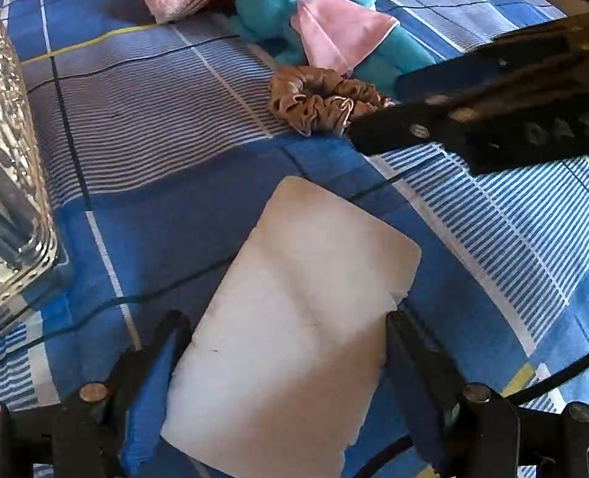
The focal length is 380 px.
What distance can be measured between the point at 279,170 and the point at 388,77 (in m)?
0.096

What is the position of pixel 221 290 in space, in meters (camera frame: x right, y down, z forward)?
(-0.022, 0.016, 0.112)

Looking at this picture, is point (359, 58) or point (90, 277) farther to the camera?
point (359, 58)

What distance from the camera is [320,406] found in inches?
4.02

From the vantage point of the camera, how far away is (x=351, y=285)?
120 mm

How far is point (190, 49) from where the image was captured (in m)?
0.224

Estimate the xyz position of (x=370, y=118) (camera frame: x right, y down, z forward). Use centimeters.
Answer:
(3.2, -5.0, 15.0)

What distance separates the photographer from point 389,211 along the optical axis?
0.549ft

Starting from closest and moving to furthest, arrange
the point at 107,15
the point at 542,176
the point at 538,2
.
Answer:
the point at 542,176 → the point at 107,15 → the point at 538,2

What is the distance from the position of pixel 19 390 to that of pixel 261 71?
21.3 centimetres

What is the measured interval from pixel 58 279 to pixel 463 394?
0.128 metres

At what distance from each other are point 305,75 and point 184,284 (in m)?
0.132

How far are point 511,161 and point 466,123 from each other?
0.056 ft

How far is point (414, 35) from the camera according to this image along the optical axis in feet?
0.908

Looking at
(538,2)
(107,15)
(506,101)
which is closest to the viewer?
(506,101)

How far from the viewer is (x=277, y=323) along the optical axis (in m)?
0.110

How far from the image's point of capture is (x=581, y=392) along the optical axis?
131 mm

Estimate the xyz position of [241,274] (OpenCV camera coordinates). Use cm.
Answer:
(-1.6, 1.1, 11.5)

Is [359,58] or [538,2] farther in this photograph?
[538,2]

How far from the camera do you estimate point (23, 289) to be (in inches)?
3.89

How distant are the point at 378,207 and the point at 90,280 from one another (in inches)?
4.93

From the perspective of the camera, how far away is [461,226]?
16.9cm

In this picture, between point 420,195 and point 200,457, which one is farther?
point 420,195
